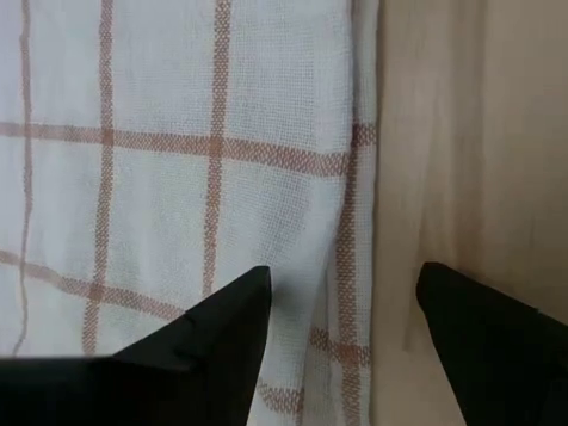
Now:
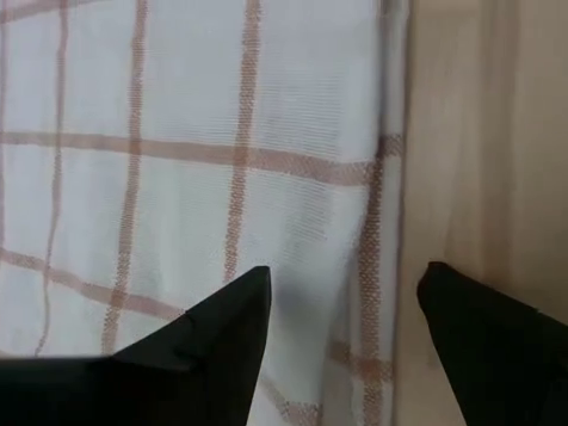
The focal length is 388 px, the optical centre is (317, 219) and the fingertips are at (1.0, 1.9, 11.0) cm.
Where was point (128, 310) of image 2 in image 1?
[107, 304]
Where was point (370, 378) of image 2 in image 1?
[348, 363]
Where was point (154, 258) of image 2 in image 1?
[132, 250]
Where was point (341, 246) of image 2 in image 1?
[320, 236]
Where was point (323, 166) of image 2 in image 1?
[300, 156]
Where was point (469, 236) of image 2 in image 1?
[441, 228]
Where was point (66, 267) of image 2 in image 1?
[42, 262]
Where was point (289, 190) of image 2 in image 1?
[266, 181]
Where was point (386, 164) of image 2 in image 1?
[360, 153]
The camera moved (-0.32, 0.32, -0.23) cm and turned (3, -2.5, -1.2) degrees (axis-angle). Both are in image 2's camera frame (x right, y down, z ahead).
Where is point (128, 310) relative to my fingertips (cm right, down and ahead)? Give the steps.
In image 1: (107, 304)
Lens distortion: small
Corrected for the turn = (107, 304) rotated by (-3, 2.5, 1.2) degrees = (124, 319)
Disparity in y = 319 - 310 = 9 px, too small to triangulate
Depth by eye ~ 14.9 cm
Right of the camera = (x - centre x) * depth / focal length = (128 - 317) * 14.9 / 388 = -7.3 cm
Down from the camera = (y - centre y) * depth / focal length = (310 - 219) * 14.9 / 388 = 3.5 cm
Offset = (right, down, depth) - fingertips = (-7.3, 3.5, 14.9) - (1.0, 1.9, 11.0) = (-8.3, 1.6, 3.9) cm
Is that point where the fingertips would close? no
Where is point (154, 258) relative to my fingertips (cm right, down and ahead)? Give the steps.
In image 1: (132, 250)
Lens distortion: small
Corrected for the turn = (132, 250) rotated by (-3, 2.5, 1.2) degrees = (151, 266)
Disparity in y = 266 - 258 = 8 px, too small to triangulate
Depth by eye ~ 14.3 cm
Right of the camera = (x - centre x) * depth / focal length = (154 - 317) * 14.3 / 388 = -6.0 cm
Down from the camera = (y - centre y) * depth / focal length = (258 - 219) * 14.3 / 388 = 1.4 cm
Offset = (right, down, depth) - fingertips = (-6.0, 1.4, 14.3) - (1.0, 1.9, 11.0) = (-7.0, -0.5, 3.3) cm
Is that point where the fingertips would close? no
